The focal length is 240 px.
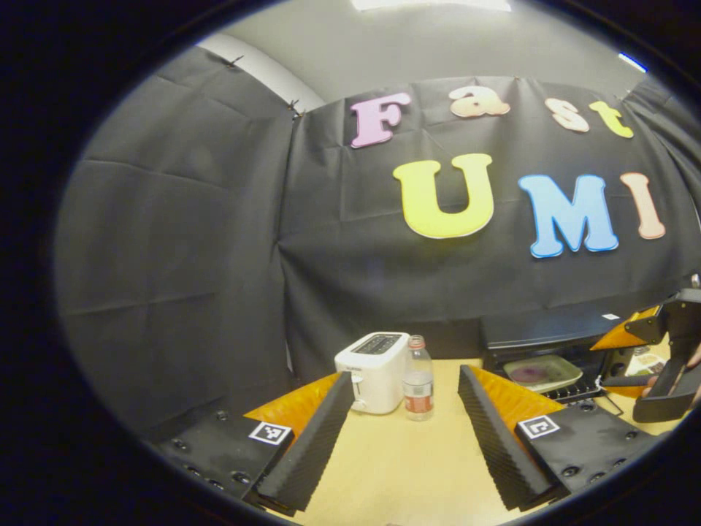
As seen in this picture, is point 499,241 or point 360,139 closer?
point 499,241

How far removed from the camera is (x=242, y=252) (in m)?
0.921

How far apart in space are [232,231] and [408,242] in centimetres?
71.7

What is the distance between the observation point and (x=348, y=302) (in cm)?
98.4

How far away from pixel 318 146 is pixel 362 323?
3.470ft

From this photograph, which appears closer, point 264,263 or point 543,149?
point 543,149

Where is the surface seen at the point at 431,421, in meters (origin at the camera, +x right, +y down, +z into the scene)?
(0.157, 0.403, 0.384)

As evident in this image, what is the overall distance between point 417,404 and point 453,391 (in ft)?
0.545

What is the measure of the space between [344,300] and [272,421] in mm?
919

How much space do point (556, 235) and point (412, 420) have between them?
802mm

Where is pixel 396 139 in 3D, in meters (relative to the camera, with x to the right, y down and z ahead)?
(0.181, -0.645, 0.926)

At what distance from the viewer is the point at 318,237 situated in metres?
1.045

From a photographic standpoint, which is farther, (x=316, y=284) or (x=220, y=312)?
(x=316, y=284)

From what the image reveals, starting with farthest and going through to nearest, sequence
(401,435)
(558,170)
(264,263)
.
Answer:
(264,263) > (558,170) > (401,435)

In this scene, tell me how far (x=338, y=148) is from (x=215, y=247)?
787 mm

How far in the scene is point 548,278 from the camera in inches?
23.12

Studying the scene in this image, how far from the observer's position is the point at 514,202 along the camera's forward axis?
0.655m

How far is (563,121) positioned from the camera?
20.16 inches

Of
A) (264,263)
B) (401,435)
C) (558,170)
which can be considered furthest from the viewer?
(264,263)

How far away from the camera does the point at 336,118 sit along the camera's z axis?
1.131 metres

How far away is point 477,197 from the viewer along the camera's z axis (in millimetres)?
713

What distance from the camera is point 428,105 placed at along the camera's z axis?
871 millimetres

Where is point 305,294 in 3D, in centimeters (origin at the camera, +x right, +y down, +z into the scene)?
(-21.7, 16.4, 109.1)
